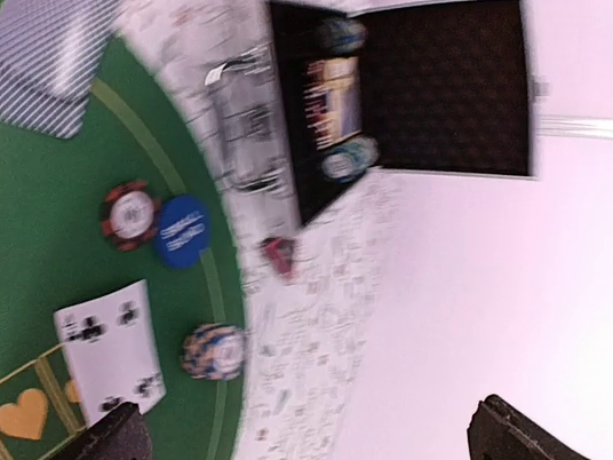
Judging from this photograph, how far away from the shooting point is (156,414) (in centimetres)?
23.3

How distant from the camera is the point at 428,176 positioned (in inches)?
29.42

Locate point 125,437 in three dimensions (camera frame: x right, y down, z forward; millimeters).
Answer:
(-46, 53, 82)

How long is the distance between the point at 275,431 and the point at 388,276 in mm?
363

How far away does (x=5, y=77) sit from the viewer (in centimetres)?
13.2

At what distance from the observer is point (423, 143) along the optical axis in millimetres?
452

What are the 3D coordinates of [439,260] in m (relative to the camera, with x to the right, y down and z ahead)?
(0.230, 0.052, 0.647)

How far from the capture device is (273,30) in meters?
0.279

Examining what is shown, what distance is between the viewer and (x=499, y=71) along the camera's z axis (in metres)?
0.361

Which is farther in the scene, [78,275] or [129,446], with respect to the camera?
[78,275]

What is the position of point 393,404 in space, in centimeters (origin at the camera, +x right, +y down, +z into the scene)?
(13.4, 26.6, 54.6)

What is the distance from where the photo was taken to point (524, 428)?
0.071 metres

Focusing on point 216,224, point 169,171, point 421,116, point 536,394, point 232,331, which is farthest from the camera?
point 536,394

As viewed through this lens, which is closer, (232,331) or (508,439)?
(508,439)

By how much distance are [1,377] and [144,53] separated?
20.1 cm

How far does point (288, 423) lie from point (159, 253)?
277 mm

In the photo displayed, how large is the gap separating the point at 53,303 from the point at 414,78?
42.1cm

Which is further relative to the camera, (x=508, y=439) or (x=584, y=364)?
(x=584, y=364)

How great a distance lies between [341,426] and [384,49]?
0.537 m

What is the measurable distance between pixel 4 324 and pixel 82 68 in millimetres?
134

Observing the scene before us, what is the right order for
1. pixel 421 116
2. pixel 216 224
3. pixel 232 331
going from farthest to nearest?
1. pixel 421 116
2. pixel 216 224
3. pixel 232 331

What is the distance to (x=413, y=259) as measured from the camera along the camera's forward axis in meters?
0.666

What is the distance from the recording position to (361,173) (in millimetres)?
447
